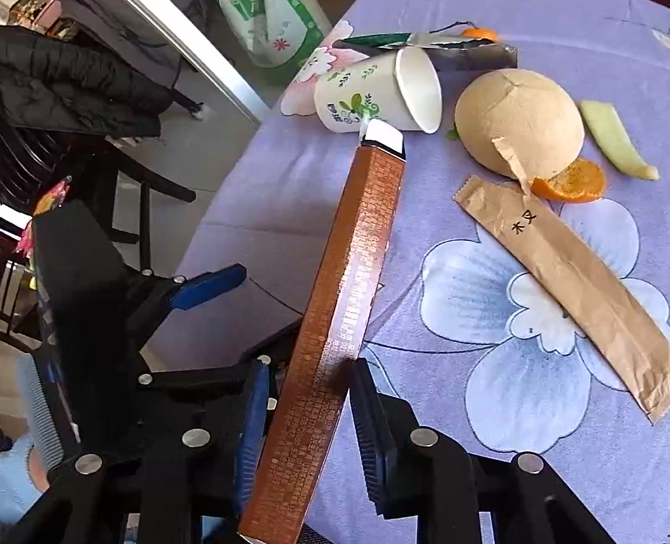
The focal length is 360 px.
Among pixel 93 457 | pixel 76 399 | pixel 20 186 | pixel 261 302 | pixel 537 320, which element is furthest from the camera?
pixel 20 186

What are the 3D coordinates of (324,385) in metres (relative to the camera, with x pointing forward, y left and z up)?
(0.131, 0.004, -0.043)

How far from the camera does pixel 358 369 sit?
11.6 cm

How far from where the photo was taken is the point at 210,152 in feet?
3.89

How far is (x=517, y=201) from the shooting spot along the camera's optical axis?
0.660 ft

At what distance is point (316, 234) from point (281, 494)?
186 mm

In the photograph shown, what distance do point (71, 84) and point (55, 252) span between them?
86.9 cm

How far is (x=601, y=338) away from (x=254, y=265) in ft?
0.82

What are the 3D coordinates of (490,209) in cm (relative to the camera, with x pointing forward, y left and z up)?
(21.1, -9.9, 4.0)

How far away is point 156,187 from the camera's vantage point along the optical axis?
0.95m

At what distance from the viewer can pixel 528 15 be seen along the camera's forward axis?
0.25m

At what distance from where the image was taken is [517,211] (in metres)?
0.20

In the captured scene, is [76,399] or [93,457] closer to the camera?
[93,457]

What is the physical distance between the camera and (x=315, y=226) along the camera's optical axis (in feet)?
0.88

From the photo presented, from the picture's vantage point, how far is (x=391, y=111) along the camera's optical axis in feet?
0.73

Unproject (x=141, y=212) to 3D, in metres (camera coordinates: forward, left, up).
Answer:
(0.829, 0.501, 0.158)

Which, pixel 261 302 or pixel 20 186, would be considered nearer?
pixel 261 302

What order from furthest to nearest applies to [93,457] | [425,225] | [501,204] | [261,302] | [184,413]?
1. [261,302]
2. [425,225]
3. [501,204]
4. [184,413]
5. [93,457]

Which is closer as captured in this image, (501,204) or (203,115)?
(501,204)

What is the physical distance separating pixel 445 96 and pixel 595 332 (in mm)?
210

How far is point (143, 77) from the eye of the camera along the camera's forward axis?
2.453 ft

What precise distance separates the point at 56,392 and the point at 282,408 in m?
0.11

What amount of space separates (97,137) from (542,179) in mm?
982
